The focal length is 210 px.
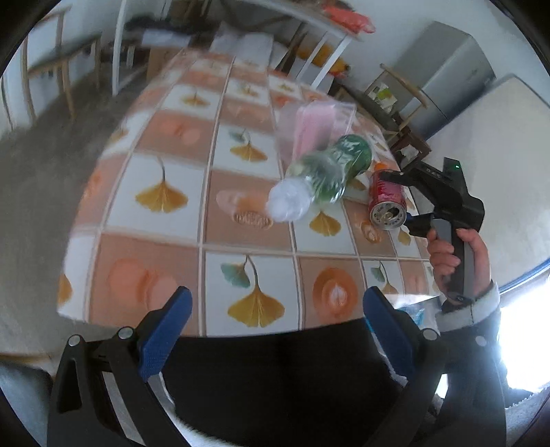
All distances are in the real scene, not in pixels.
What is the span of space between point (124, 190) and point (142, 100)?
0.196 m

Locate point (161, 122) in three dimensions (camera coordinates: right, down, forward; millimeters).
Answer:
(-152, -146, 226)

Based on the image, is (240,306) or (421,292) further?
(421,292)

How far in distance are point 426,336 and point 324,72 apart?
1.061m

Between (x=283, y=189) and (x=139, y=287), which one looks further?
(x=283, y=189)

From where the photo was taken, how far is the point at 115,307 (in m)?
0.121

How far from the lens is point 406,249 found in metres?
0.333

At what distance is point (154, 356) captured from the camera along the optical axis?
0.207 feet

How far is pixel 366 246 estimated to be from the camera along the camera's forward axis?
0.284 meters

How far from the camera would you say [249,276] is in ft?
0.627

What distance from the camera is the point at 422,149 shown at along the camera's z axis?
1.218 metres

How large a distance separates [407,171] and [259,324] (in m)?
0.270

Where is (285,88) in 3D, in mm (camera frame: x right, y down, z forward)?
(26, -360, 443)

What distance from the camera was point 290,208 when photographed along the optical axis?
193 millimetres

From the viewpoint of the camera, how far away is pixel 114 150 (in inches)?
7.11

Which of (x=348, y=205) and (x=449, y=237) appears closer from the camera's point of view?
(x=449, y=237)

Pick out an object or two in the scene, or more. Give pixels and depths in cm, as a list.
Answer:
- tiled-pattern desk [172,220]: 17.9 cm
- worktop [165,193]: 18.7 cm
- green plastic bottle [327,175]: 21.6 cm

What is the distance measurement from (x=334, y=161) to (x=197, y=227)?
0.525ft
